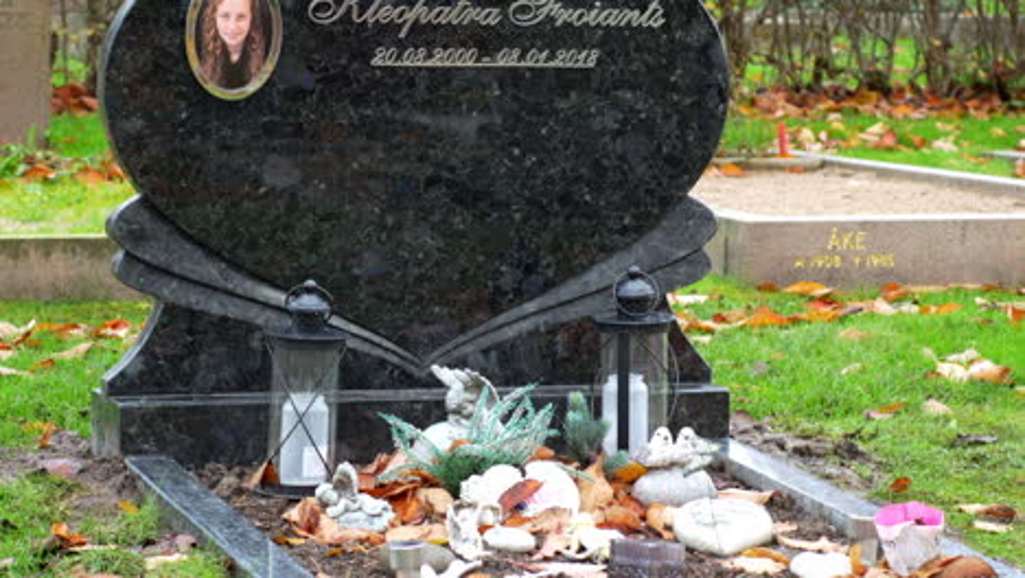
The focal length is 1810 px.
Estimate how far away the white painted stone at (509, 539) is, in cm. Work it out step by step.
Opposite edges: (482, 536), (536, 542)
True span ≈ 13.9 cm
Span in the image = √((536 − 482)² + (542 − 536)²) = 54 px
Distance from the camera = focal length × true span ÷ span in the image = 1810 × 13.9 ÷ 54 = 465.9 cm
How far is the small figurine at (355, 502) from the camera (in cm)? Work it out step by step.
Opposite edges: (333, 474), (386, 529)
True span ≈ 20.5 cm
Span in the image = √((386 − 333)² + (529 − 474)²) = 76 px
Distance from the camera = focal length × true span ÷ span in the image = 1810 × 20.5 ÷ 76 = 488.2 cm
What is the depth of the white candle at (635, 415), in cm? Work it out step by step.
Opposite edges: (631, 373), (633, 455)
True span ≈ 25.3 cm
Span in the image = √((633 − 631)² + (455 − 373)²) = 82 px
Distance from the camera = focal length × true span ÷ span in the image = 1810 × 25.3 ÷ 82 = 558.5 cm
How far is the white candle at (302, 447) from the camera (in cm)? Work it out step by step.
Opposite edges: (307, 391), (302, 486)
True span ≈ 27.4 cm
Span in the image = √((307 − 302)² + (486 − 391)²) = 95 px
Distance from the camera = focal length × true span ÷ span in the image = 1810 × 27.4 ÷ 95 = 522.0 cm
